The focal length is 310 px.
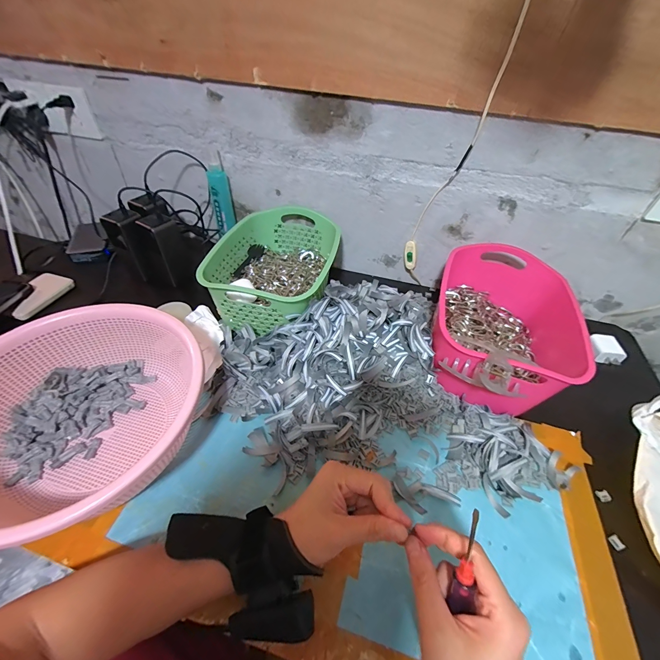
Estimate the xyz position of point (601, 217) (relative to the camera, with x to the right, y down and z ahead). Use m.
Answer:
(0.437, -0.181, 0.500)

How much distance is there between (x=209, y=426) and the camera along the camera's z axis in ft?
1.41

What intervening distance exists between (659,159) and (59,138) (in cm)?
103.2

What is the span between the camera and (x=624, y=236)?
1.684 ft

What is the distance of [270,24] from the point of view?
16.75 inches

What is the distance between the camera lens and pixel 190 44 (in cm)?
43.8

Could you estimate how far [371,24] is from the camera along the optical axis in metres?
0.40

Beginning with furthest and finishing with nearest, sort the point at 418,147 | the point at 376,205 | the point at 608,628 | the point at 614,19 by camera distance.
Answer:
the point at 376,205, the point at 418,147, the point at 614,19, the point at 608,628

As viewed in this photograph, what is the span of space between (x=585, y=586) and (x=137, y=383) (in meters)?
0.61

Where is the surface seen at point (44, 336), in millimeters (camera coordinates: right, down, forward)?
(-379, 8, 414)

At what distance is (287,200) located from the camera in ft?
2.08

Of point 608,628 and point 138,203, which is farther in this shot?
point 138,203

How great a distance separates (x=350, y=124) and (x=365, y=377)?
40.2cm

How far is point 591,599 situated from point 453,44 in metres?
0.66

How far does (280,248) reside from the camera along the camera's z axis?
2.230ft

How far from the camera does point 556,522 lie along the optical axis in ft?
1.21

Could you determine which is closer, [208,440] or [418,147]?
[208,440]

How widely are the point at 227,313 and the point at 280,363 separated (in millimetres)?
123

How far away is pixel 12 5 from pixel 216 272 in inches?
18.66

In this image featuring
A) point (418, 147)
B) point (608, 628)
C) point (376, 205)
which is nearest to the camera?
point (608, 628)

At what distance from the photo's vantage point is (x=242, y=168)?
1.997ft

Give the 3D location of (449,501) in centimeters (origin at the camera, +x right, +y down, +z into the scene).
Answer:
(14.6, 21.1, 38.2)

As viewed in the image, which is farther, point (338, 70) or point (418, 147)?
point (418, 147)
